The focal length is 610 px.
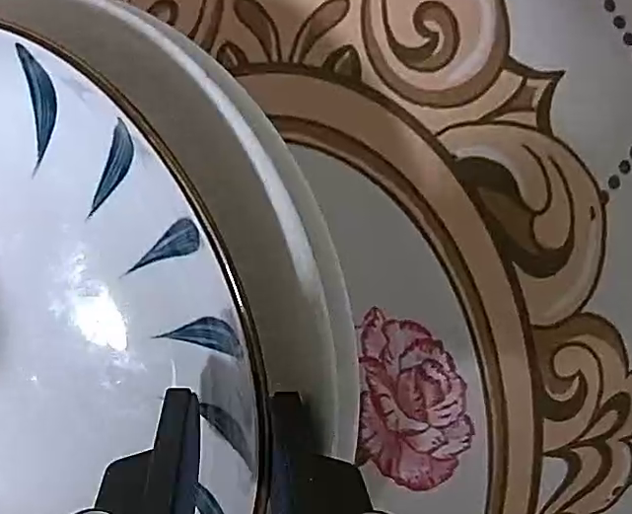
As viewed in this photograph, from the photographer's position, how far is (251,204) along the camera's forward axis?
0.366ft

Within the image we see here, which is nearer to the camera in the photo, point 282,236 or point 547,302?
point 282,236

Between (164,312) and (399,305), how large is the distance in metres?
0.06

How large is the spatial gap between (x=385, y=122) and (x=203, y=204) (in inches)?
2.42

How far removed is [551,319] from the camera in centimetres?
14.4

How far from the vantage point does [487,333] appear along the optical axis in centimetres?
14.9

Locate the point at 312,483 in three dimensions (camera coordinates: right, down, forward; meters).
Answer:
(0.000, 0.033, 0.086)

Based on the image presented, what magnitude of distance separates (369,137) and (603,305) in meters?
0.07

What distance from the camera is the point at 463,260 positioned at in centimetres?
14.8

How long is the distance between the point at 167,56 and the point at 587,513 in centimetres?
15.4

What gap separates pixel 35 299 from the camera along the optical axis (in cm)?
14.9

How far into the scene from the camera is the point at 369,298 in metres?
0.15

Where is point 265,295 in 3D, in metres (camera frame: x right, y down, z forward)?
(-0.009, 0.007, 0.112)

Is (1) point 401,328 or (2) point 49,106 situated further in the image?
(1) point 401,328

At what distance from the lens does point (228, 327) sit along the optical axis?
0.13m

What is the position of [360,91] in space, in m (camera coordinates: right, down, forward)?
(0.012, -0.042, 0.151)

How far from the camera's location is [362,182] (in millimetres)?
153

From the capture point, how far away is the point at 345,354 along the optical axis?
11.8cm

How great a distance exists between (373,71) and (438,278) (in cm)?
5.4

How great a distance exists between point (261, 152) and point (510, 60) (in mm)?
71

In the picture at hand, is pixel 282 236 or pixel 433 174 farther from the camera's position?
pixel 433 174
